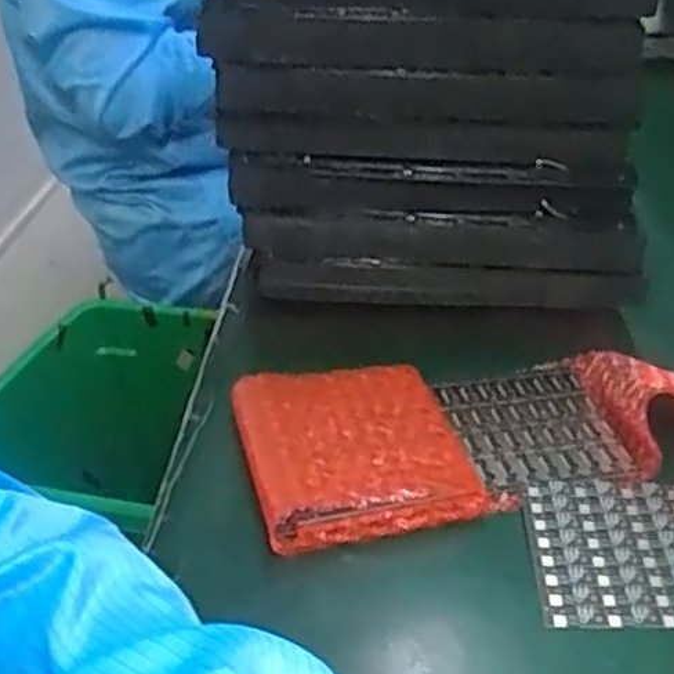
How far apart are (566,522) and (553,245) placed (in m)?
0.180

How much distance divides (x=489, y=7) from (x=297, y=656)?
0.362 m

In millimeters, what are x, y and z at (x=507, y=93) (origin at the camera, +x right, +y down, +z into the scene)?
(97, -137, 501)

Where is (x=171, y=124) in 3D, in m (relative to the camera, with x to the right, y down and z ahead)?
(-0.192, -0.246, 1.050)

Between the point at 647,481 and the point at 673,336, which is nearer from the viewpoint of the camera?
the point at 647,481

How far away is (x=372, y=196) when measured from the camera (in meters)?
0.530

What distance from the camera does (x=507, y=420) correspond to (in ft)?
1.683

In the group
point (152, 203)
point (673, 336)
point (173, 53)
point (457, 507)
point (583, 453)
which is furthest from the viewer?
point (152, 203)

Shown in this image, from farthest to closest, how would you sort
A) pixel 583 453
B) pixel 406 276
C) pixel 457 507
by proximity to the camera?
pixel 406 276 → pixel 583 453 → pixel 457 507

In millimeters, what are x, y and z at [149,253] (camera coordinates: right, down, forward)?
(-250, -110, 1192)

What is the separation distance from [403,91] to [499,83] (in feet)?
0.177

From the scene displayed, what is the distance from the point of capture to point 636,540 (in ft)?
1.391

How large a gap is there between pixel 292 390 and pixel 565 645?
0.208 meters

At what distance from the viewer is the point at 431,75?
0.498 metres

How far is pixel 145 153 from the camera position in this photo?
3.654 ft

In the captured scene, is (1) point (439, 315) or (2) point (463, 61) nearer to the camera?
(2) point (463, 61)

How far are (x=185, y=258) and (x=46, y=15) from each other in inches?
13.05

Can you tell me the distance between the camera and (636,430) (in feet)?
1.565

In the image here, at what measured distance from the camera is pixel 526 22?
1.602 ft

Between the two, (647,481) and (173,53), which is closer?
(647,481)

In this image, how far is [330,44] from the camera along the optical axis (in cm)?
50.4

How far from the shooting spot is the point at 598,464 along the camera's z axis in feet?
1.557

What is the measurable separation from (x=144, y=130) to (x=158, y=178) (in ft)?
0.297
